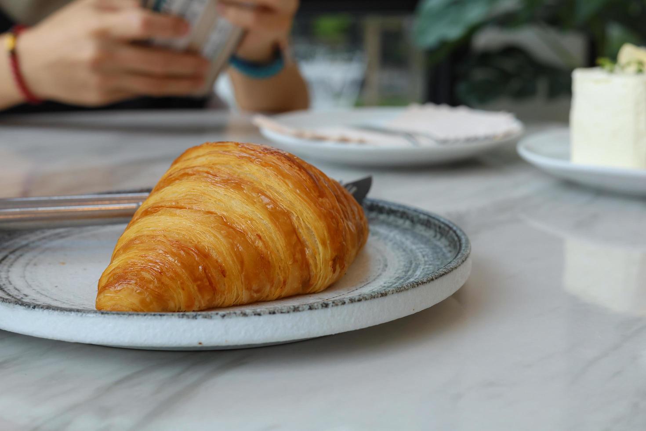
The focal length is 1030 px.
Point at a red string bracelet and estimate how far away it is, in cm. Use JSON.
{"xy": [16, 64], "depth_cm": 88.9}
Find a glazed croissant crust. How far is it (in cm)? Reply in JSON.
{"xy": [234, 233], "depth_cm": 45.6}
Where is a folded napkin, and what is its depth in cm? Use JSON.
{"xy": [415, 125], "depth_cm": 75.3}
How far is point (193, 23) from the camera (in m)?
0.81
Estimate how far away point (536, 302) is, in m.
0.49
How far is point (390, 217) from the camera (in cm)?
53.1
